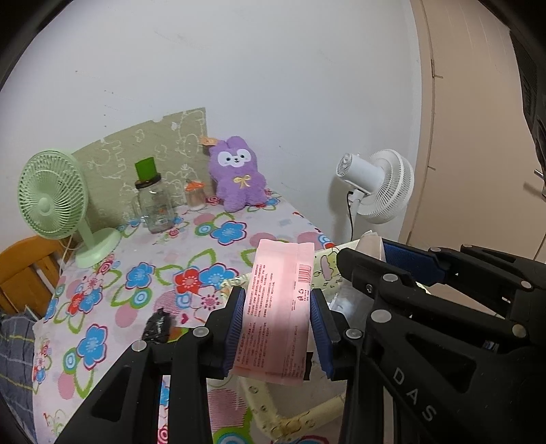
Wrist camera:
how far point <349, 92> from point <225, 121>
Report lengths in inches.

19.4

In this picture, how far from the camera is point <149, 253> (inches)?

16.4

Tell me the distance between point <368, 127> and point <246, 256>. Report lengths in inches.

30.1

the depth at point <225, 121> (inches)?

21.2

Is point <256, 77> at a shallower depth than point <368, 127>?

yep

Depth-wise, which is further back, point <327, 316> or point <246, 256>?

point <246, 256>

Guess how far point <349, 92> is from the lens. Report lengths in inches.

24.6

